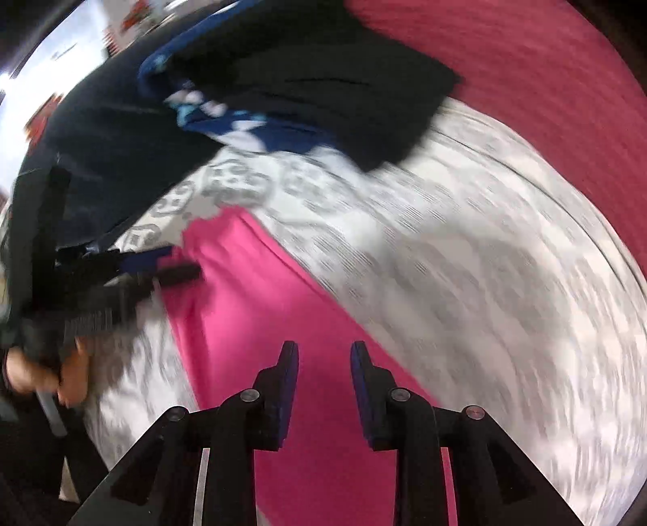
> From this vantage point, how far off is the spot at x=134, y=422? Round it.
Around 13 cm
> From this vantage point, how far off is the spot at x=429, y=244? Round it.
Around 16 cm
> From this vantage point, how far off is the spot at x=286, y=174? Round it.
Around 25 cm
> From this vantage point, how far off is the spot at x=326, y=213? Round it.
Around 20 cm
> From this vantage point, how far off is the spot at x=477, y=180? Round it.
Around 18 cm
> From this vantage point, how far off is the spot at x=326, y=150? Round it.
Around 26 cm
